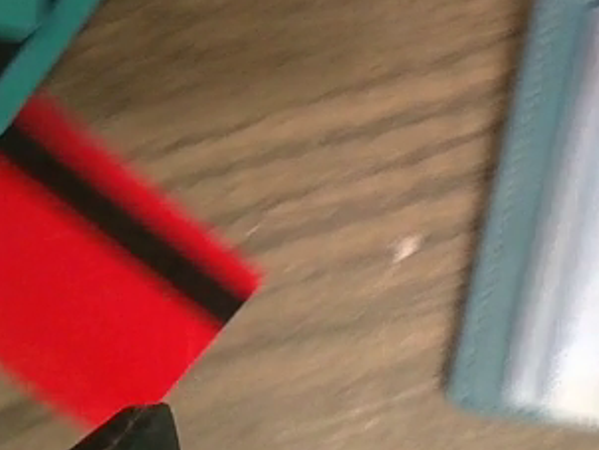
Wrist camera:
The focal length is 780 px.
From this vantage point, how far off is point (312, 62)? A rough figure will do. Don't use digits. Answer: seventeen centimetres
What distance is point (153, 46) from the camera at? A rough figure will do. Don't use digits. Answer: seventeen centimetres
Estimate depth: point (167, 6). A rough figure will do. Don't use digits. Answer: seventeen centimetres
